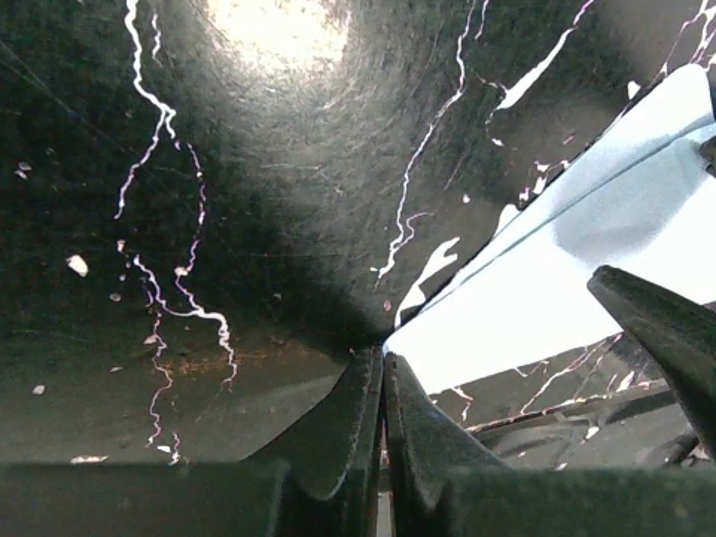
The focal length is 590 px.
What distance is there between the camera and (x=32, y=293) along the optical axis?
0.328 feet

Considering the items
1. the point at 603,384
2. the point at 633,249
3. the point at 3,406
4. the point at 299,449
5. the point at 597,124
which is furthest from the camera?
the point at 603,384

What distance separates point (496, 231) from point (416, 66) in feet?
0.172

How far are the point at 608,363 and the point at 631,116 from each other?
119mm

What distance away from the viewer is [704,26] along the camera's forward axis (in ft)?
0.421

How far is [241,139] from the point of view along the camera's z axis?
0.099 m

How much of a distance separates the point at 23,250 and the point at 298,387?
0.239 ft

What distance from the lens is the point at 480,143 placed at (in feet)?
0.399

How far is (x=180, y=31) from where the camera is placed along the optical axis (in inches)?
3.32

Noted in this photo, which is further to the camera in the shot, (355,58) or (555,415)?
(555,415)

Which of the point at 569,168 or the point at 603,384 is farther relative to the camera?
the point at 603,384

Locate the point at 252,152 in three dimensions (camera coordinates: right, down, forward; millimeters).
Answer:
(-18, -20, 101)

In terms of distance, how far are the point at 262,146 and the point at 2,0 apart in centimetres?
4.0

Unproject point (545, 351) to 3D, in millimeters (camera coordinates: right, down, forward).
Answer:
(63, 28, 192)

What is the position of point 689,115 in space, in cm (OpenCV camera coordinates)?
(8.5, -3.9, 14.6)

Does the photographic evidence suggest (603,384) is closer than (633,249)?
No

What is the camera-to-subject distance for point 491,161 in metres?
0.127

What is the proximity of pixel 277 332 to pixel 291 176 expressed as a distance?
0.040m

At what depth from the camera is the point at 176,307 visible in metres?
0.115

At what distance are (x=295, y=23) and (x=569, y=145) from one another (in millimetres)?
74

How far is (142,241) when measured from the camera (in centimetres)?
10.3

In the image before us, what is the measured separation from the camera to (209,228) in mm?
107

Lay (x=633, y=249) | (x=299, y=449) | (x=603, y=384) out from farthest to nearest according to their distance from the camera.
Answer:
(x=603, y=384)
(x=633, y=249)
(x=299, y=449)
